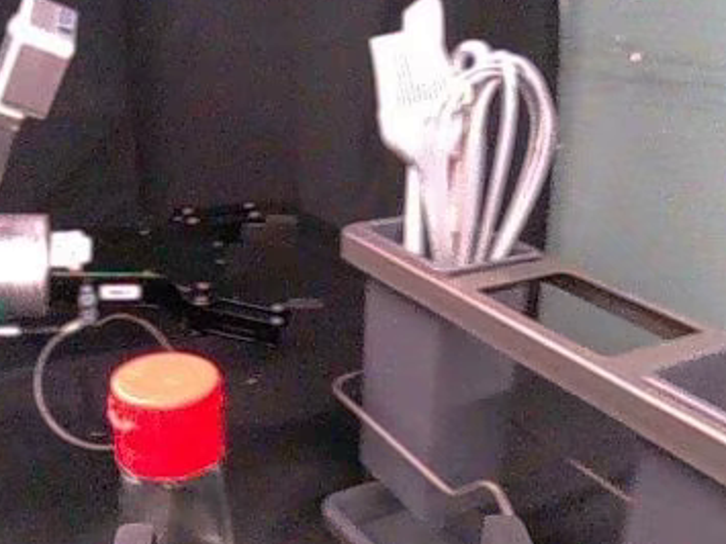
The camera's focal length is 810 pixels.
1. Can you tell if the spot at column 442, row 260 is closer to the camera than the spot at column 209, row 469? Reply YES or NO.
NO.
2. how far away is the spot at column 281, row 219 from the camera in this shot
That's 498 millimeters.
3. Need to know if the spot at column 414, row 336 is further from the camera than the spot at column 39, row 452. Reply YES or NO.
NO.
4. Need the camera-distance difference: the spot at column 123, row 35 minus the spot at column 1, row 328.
It's 347 millimeters deeper.
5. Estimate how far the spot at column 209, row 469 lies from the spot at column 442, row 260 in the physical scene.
approx 156 millimeters
